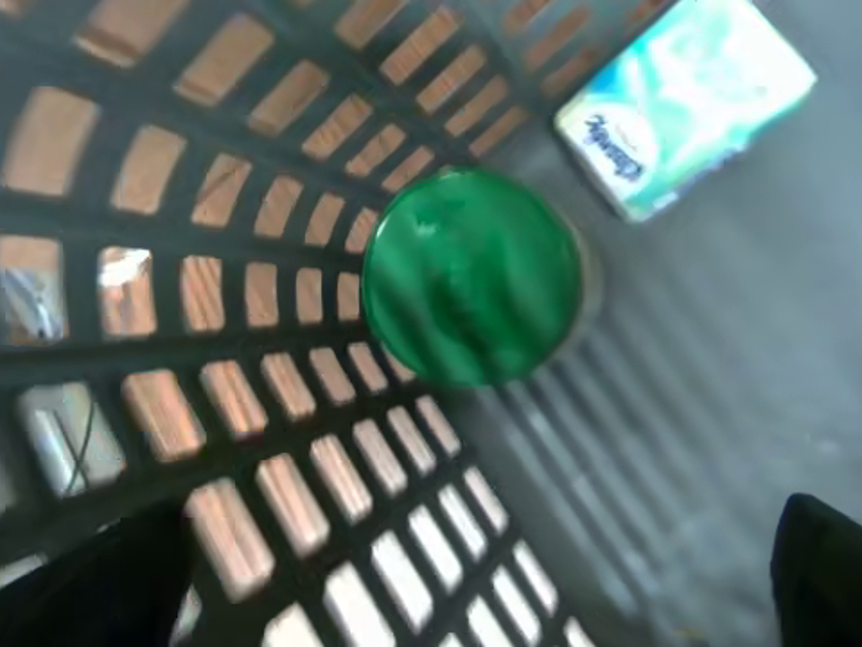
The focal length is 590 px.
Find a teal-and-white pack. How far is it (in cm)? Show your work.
Location: (686, 105)
Edge pixels: (632, 41), (728, 158)
Size in pixels = √((728 - 632)² + (158 - 41)²) = 151 px
Physical size ≈ 5.4 cm
Distance from the camera = focal length × physical size / size in pixels = 590 × 5.4 / 151 = 21.1 cm
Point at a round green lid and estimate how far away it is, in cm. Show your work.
Location: (471, 279)
Edge pixels: (376, 227), (568, 337)
Size in pixels = √((568 - 376)² + (337 - 227)²) = 221 px
Physical size ≈ 6.8 cm
Distance from the camera = focal length × physical size / size in pixels = 590 × 6.8 / 221 = 18.2 cm
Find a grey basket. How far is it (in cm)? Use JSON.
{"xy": [160, 272], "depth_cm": 15.5}
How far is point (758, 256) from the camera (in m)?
0.224
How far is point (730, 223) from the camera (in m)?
0.227
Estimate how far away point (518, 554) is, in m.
0.233
